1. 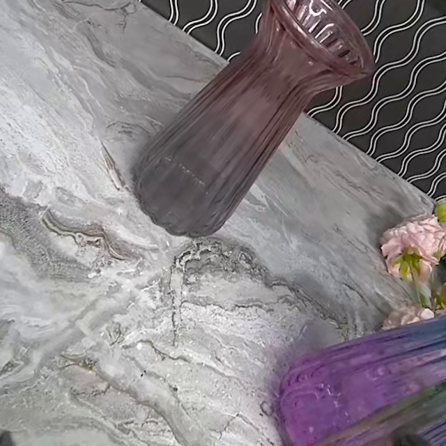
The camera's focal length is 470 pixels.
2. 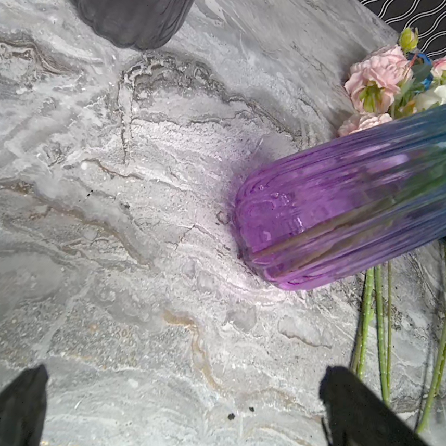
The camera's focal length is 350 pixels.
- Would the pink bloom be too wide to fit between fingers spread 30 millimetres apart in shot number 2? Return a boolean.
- true
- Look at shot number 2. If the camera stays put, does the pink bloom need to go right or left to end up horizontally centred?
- left
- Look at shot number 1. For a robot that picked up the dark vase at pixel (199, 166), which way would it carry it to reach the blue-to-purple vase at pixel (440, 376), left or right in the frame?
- right
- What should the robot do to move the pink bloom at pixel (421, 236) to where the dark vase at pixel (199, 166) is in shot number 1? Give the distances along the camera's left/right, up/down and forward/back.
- left 298 millimetres, up 69 millimetres and back 240 millimetres
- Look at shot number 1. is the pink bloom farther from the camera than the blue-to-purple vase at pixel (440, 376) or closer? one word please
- farther
